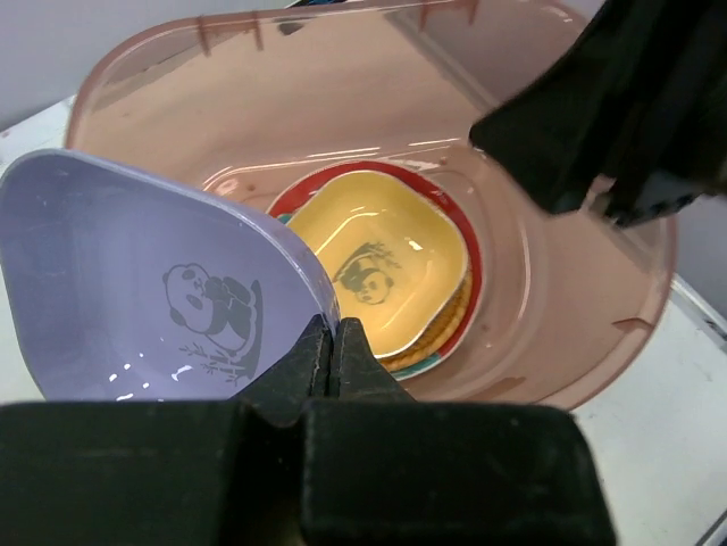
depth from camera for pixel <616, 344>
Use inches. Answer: Somewhere near 11 inches.
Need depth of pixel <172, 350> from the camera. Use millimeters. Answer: About 175 millimeters from the camera.
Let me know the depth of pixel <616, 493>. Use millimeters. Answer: About 390 millimeters from the camera.
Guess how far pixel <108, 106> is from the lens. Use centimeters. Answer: Somewhere near 32 centimeters.
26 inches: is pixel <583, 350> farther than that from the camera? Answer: no
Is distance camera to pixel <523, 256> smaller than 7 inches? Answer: no
